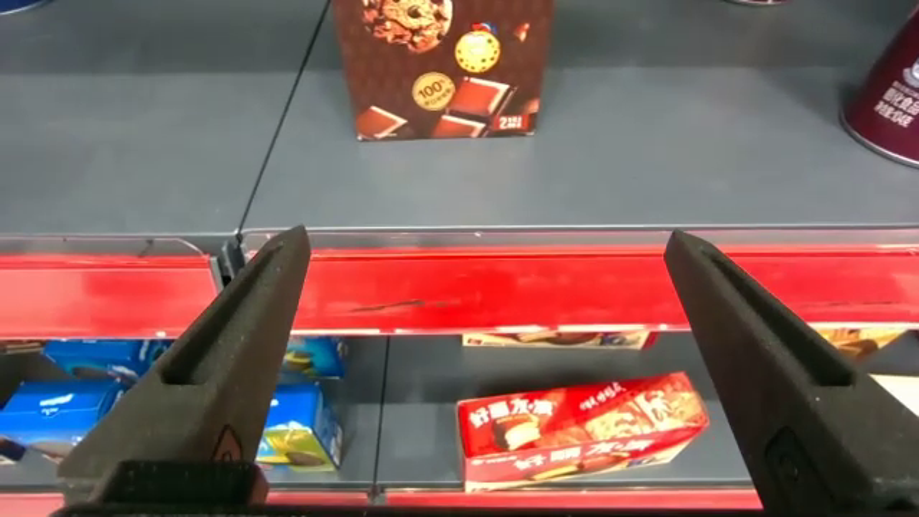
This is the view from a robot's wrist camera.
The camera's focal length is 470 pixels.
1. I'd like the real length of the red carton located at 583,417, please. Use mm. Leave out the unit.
227
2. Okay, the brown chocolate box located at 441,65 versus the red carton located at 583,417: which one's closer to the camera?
brown chocolate box
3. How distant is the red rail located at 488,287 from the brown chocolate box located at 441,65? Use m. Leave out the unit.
0.100
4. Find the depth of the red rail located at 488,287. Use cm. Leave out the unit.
20.5
